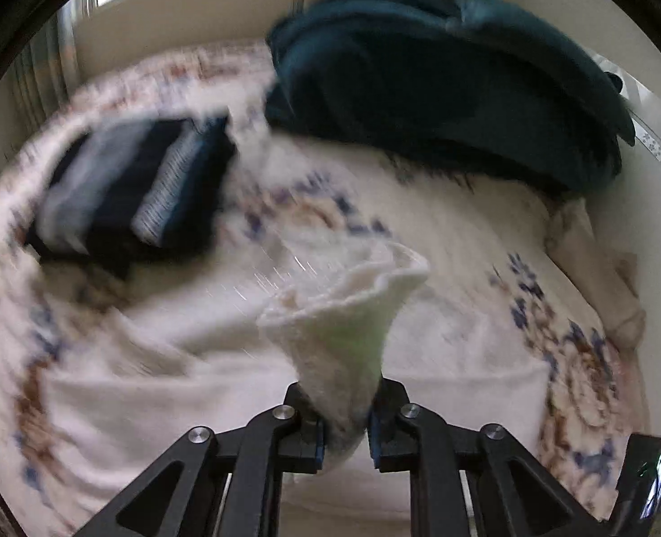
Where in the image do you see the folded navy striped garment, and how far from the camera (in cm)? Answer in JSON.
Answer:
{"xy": [130, 192], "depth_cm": 22.6}

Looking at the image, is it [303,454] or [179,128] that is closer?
[303,454]

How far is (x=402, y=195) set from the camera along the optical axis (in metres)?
0.336

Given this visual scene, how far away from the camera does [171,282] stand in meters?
0.259

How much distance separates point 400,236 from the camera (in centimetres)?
30.0

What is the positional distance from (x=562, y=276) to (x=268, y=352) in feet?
1.381

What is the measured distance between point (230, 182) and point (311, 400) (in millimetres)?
309

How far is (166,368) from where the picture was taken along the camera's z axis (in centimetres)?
19.1

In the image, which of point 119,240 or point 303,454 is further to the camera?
point 119,240

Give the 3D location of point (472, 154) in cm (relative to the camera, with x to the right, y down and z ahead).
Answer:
(22.0, -18.1, 36.4)

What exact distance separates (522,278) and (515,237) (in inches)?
2.76

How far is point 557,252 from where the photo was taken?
1.090 ft

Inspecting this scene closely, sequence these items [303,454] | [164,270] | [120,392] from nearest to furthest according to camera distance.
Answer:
[303,454] < [120,392] < [164,270]

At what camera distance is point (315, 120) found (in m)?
0.356

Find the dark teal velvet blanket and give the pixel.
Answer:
[445, 80]

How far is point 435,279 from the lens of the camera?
0.901 feet

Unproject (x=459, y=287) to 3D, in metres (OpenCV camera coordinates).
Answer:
(0.139, 0.019, 0.273)

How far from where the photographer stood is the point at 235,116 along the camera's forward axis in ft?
1.347

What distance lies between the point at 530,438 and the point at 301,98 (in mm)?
501
